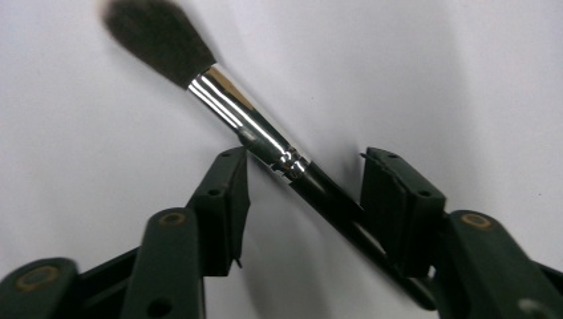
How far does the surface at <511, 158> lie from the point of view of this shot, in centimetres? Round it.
11 cm

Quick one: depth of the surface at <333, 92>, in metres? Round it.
0.11 m

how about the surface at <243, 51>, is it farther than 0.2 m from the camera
no

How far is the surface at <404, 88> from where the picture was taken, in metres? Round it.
0.11 m

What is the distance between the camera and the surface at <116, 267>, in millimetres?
67 mm

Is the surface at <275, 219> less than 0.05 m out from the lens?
no

